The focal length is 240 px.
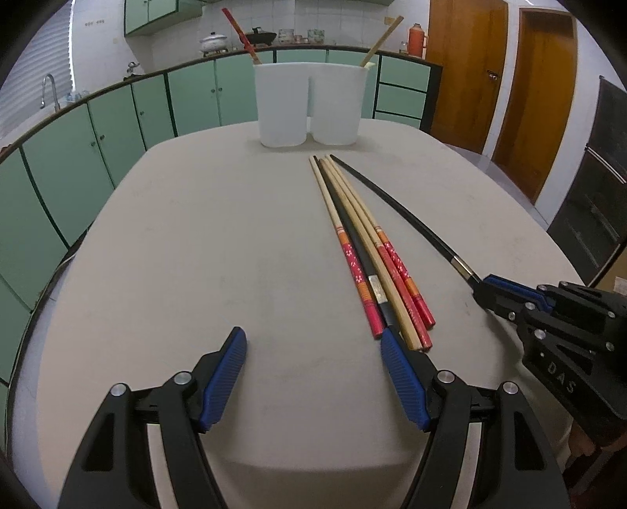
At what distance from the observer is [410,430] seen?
91 mm

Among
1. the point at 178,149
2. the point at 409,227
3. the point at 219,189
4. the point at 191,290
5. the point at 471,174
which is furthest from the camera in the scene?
the point at 178,149

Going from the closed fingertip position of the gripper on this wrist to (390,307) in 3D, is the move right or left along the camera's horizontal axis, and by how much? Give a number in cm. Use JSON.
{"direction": "right", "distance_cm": 4.6}

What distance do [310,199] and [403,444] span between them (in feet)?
0.66

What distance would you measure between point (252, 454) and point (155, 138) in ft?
6.83

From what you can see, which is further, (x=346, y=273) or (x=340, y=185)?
(x=340, y=185)

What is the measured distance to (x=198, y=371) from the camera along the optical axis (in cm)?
7.9

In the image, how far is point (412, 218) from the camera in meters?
0.20

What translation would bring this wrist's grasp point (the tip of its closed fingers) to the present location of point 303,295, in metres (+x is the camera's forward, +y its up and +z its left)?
(0.015, 0.017, 0.005)

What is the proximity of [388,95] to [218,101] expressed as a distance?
1.29 metres

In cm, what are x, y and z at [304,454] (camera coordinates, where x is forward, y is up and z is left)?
(8.5, -8.6, 0.4)

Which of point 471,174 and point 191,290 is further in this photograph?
point 471,174

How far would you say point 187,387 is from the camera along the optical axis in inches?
2.64

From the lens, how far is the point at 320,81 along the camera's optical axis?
0.771ft

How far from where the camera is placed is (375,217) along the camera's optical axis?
0.654 feet

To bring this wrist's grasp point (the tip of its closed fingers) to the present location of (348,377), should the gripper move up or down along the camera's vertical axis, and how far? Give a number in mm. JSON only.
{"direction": "down", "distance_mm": 21}

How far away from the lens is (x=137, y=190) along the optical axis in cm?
23.6

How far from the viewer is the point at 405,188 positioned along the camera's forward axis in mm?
238

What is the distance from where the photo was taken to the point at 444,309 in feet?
0.46

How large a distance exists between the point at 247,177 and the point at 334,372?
8.39 inches

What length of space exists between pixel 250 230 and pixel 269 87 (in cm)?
19.9

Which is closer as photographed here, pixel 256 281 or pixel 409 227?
pixel 256 281

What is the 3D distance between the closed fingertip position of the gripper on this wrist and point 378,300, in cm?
4.3

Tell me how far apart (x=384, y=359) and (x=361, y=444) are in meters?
0.05

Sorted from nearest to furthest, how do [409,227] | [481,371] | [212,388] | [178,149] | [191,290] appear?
[212,388]
[481,371]
[191,290]
[409,227]
[178,149]

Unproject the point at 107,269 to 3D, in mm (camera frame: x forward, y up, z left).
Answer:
(151, -3, 177)

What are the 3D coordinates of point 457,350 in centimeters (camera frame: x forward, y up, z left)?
(11.9, -5.1, -8.7)
